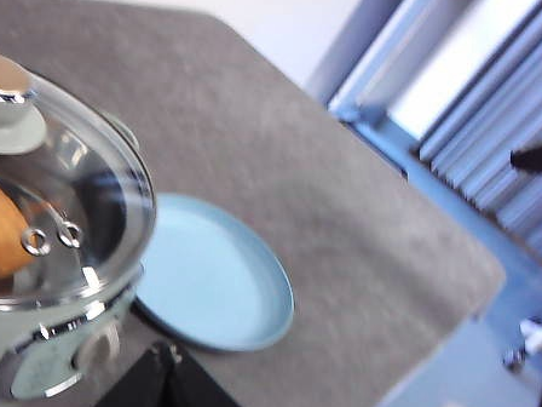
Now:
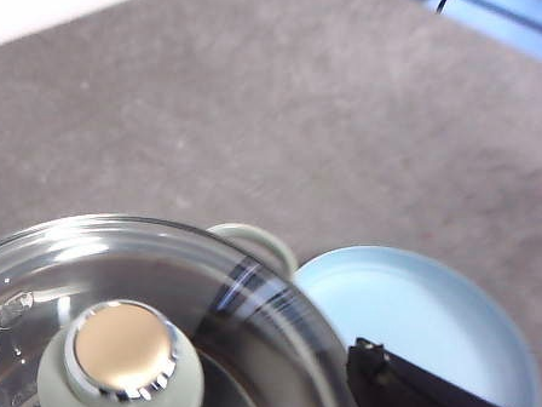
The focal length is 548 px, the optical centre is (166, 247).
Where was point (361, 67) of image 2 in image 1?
[241, 107]
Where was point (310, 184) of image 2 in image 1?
[175, 160]
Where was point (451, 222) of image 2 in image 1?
[272, 218]
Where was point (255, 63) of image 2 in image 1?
[161, 75]
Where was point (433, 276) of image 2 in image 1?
[245, 239]
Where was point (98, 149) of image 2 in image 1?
hidden
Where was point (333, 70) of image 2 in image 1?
[219, 102]
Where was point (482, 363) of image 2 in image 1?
[261, 301]
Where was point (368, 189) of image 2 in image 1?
[218, 179]
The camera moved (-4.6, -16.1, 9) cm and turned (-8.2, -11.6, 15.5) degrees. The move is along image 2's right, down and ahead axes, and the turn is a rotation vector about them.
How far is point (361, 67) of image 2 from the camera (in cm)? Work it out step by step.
Match in image 1: (241, 107)
Lens distortion: small
Corrected for the turn = (241, 107) rotated by (8.2, 11.6, -15.5) degrees = (308, -21)
Parallax in y = -21 − 67 = -88 px
Pixels from centre = -21 − 247 = -268 px
Depth = (focal length × move down − pixels from centre × move ahead) ÷ parallax = (548 × (-16.1) − (-268) × 9) ÷ (-88) = (-8822.8 − (-2412)) ÷ (-88) = -6410.8 ÷ (-88) = 72.9 cm
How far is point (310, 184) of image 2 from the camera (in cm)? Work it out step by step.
Match in image 1: (175, 160)
Lens distortion: small
Corrected for the turn = (175, 160) rotated by (8.2, 11.6, -15.5) degrees = (253, 61)
Parallax in y = 61 − 184 = -123 px
Pixels from centre = 61 − 247 = -186 px
Depth = (focal length × move down − pixels from centre × move ahead) ÷ parallax = (548 × (-16.1) − (-186) × 9) ÷ (-123) = (-8822.8 − (-1674)) ÷ (-123) = -7148.8 ÷ (-123) = 58.1 cm
